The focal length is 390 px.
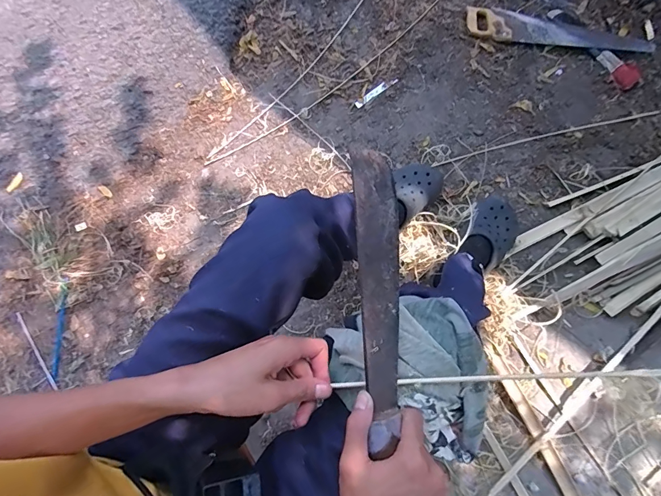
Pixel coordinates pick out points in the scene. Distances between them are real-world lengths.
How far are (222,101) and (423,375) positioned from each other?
0.997m

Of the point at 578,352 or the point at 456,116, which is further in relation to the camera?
the point at 456,116

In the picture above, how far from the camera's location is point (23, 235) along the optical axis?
0.967 m

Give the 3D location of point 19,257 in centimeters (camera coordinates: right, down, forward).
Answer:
(-76.5, 2.4, 95.7)

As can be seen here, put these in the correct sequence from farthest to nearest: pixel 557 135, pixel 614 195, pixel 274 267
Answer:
pixel 557 135, pixel 614 195, pixel 274 267

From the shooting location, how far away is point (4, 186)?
99.2 cm

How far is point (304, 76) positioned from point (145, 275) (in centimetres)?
71.7

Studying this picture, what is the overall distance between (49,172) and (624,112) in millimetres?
1563

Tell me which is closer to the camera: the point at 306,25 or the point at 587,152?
the point at 587,152

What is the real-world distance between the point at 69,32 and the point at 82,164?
442 millimetres

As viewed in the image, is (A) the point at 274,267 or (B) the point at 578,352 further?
(B) the point at 578,352

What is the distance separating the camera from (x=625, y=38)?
114.3cm

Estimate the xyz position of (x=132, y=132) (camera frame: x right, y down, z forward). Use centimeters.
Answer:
(-53.9, -31.3, 105.8)

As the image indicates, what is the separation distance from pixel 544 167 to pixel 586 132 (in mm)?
180

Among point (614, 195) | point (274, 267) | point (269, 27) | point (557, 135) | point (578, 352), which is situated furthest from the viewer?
point (269, 27)

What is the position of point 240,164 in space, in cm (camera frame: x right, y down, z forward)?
(-24.5, -22.6, 105.8)

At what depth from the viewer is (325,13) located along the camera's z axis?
4.013 ft

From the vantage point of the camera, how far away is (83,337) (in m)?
0.916

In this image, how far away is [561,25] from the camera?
1.175 m

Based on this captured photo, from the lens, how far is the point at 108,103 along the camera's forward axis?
105.9cm

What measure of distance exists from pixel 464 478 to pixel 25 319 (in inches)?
41.07

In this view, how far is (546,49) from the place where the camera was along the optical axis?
1161mm

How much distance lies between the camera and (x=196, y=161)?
1.064m
